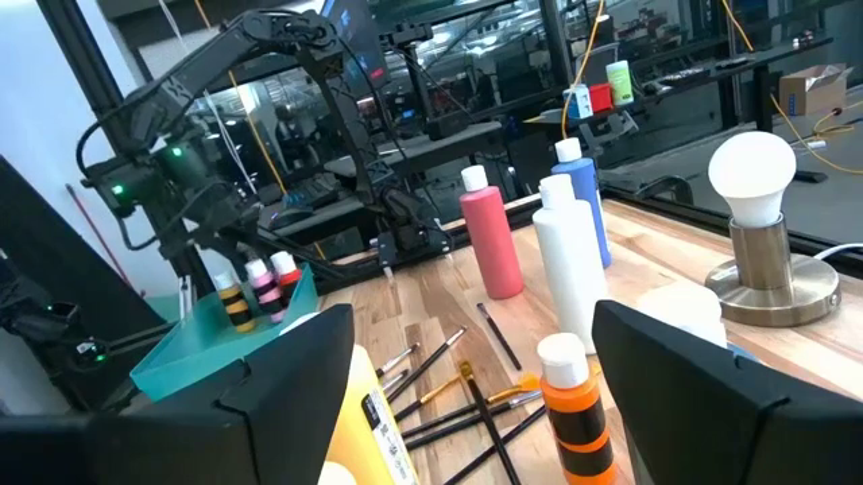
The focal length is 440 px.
What is the depth gap between the gripper fingertips and the brushes at [480, 404], along the approach direction only?
Answer: approx. 8.0 inches
